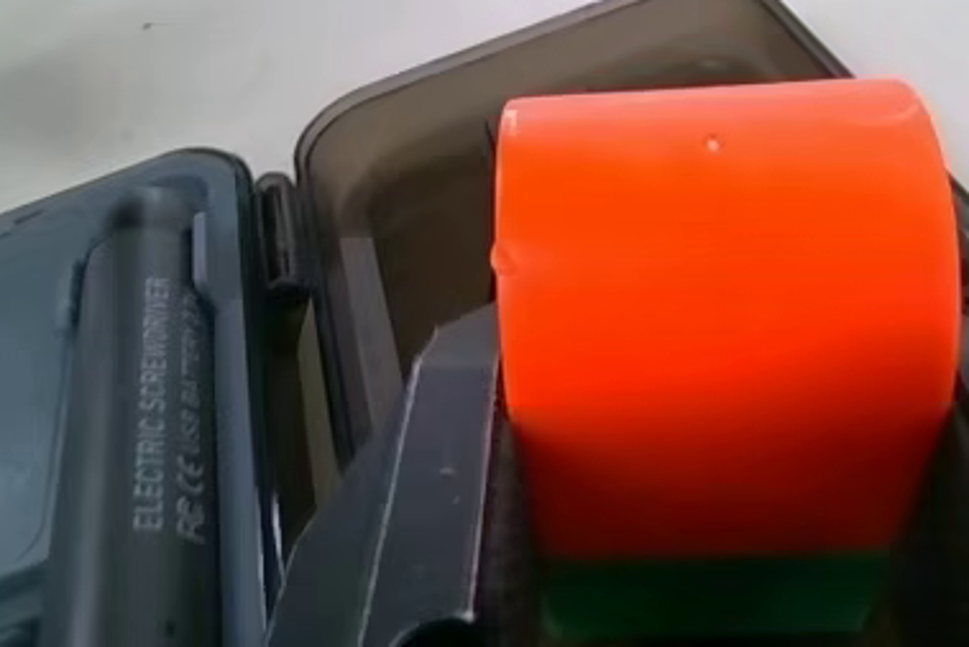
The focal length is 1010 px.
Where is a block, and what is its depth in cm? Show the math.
Position in the image: (727, 315)
Opposite edges: (502, 372), (959, 350)
Size in the image = √((959 - 502)² + (372 - 350)²) = 458 px
Real size ≈ 3.1 cm
Distance from the camera = focal length · real size / size in the image = 1010 · 3.1 / 458 = 6.8 cm
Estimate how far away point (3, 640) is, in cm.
10.5
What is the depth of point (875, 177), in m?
0.069
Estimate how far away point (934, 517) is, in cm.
7.1
